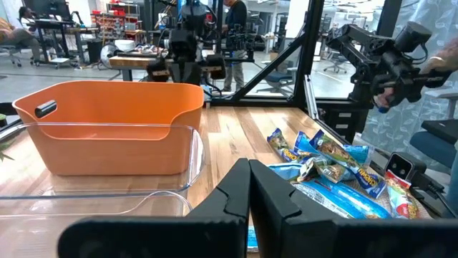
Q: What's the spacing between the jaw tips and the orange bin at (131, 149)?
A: 28.8 cm in a straight line.
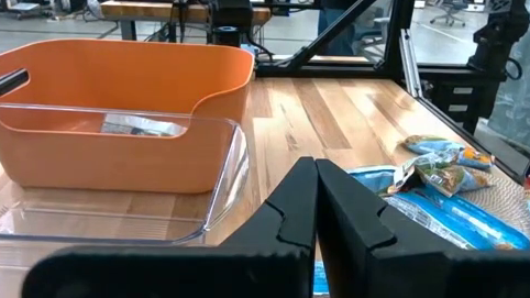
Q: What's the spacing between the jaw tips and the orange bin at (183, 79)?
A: 43.7 cm in a straight line.
